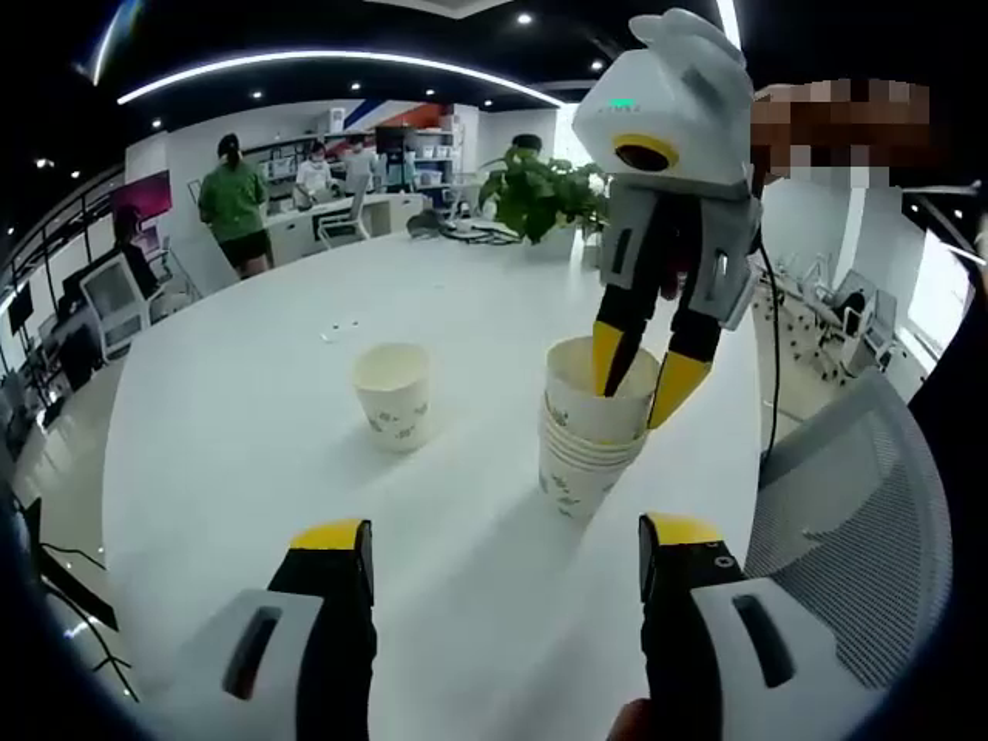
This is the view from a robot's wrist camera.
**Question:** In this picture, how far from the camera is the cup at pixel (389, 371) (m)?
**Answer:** 0.264 m

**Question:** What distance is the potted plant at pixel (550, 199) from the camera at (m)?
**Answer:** 0.700 m

